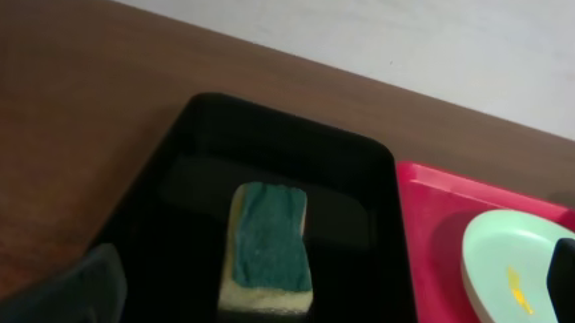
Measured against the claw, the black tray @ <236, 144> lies left.
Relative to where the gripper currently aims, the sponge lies 0.04 m left and 0.13 m down.
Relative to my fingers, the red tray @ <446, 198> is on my right.
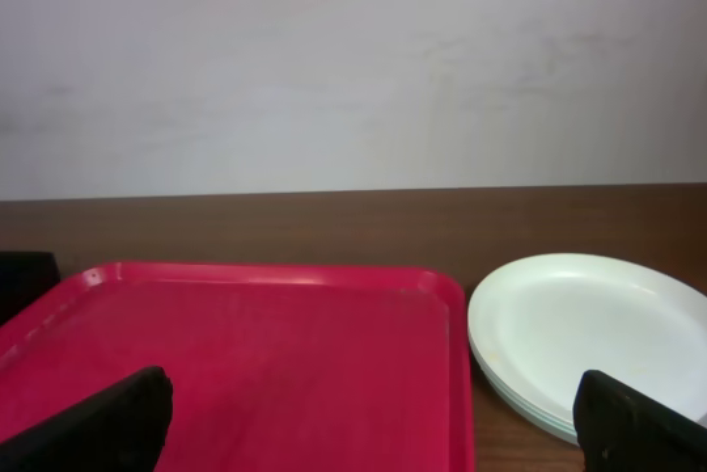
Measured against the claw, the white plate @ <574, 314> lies right.
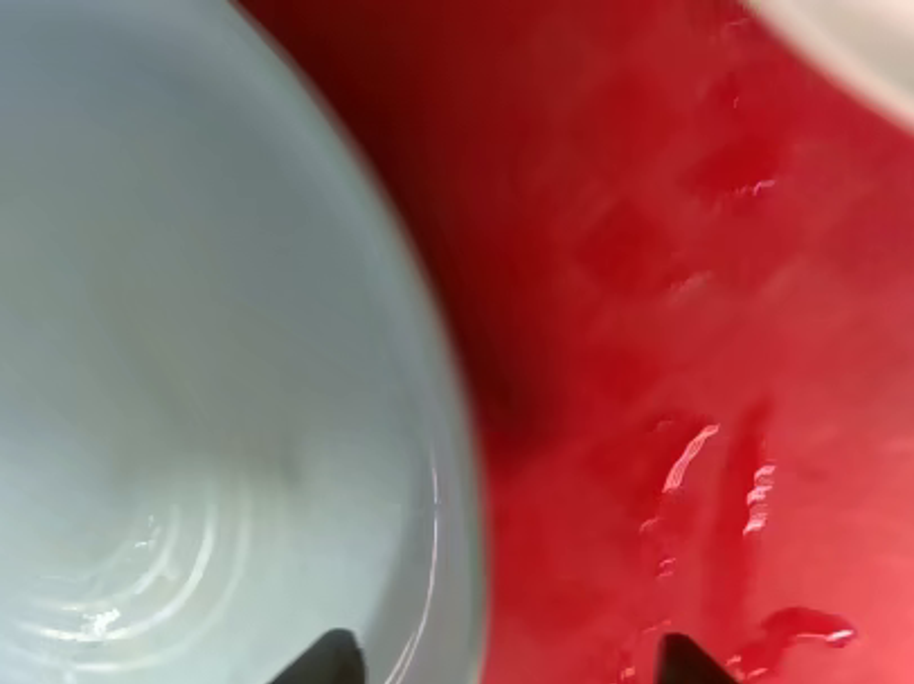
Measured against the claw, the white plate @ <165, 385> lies left.
